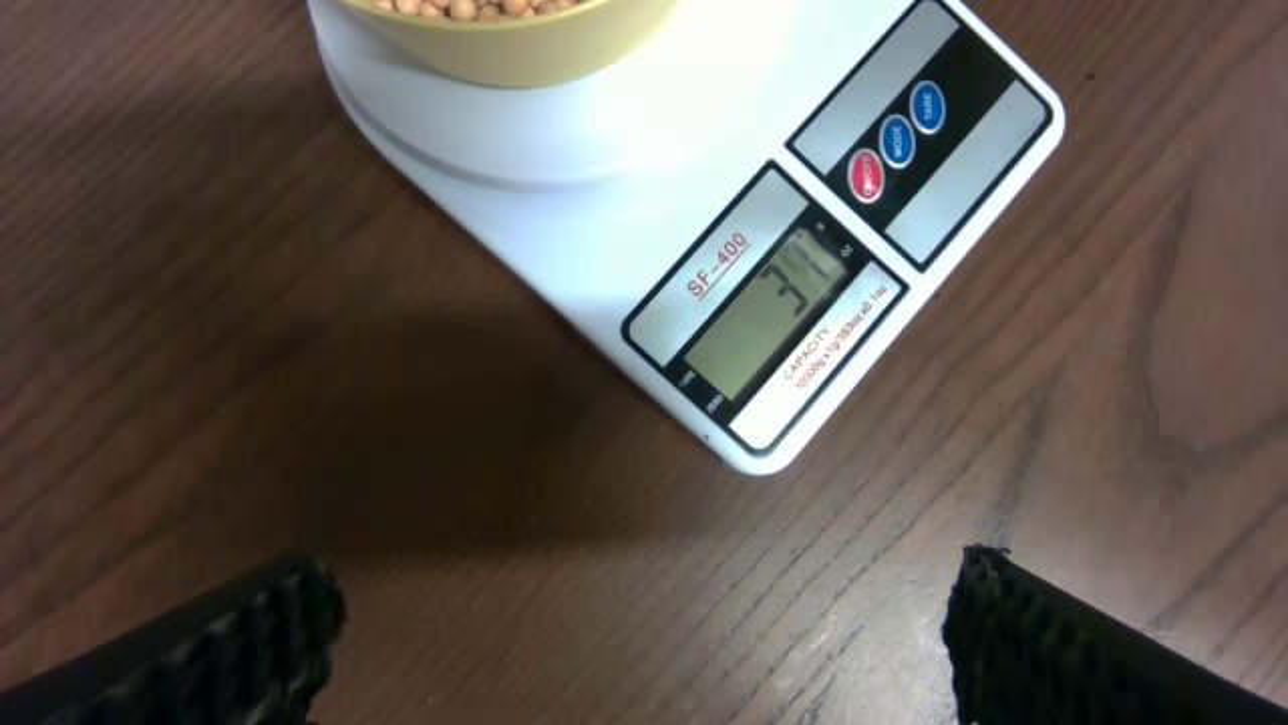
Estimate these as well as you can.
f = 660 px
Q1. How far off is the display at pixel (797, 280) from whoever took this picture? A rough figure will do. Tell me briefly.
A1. Roughly 188 millimetres.

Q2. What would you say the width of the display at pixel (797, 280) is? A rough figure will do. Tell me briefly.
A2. roughly 19 millimetres

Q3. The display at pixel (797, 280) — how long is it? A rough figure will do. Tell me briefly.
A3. Looks like 50 millimetres.

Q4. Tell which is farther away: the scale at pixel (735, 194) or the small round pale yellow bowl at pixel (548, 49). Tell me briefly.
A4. The scale is farther.

